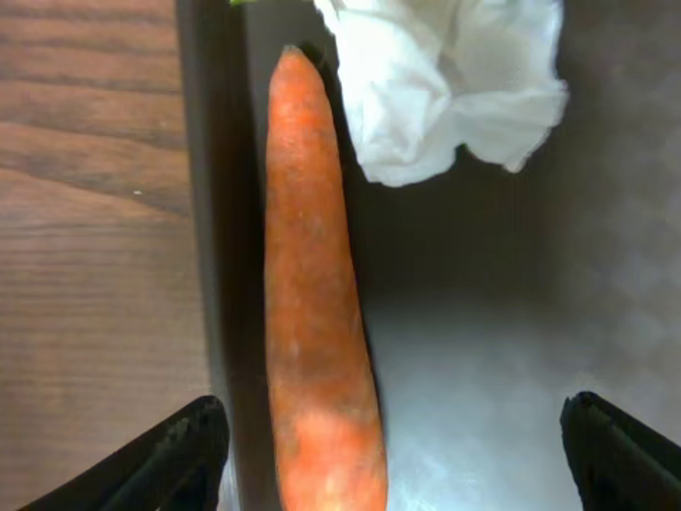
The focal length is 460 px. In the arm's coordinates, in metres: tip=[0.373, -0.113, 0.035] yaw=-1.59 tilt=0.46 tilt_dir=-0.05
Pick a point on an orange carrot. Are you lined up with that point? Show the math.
Orange carrot: pixel (328, 437)
Going straight down, the gripper lands at: (390, 369)
Offset right in the picture ≈ -0.015 m
Offset up in the picture ≈ -0.010 m
Picture right, in the arm's axes = (cos(yaw), sin(yaw)) = (cos(-1.59), sin(-1.59)) = (-0.019, -1.000)
Picture up, in the arm's axes = (-sin(yaw), cos(yaw)) = (1.000, -0.019)
Move = offset right · picture right + offset up · picture up = -0.015 · (-0.019, -1.000) + (-0.010) · (1.000, -0.019) = (-0.010, 0.015) m
Target = tip + move = (0.373, -0.113) + (-0.010, 0.015) = (0.363, -0.098) m
Length of the move = √((-0.010)² + 0.015²) = 0.018 m
Lined up (within 0.02 m)? 0.018 < 0.02, so yes
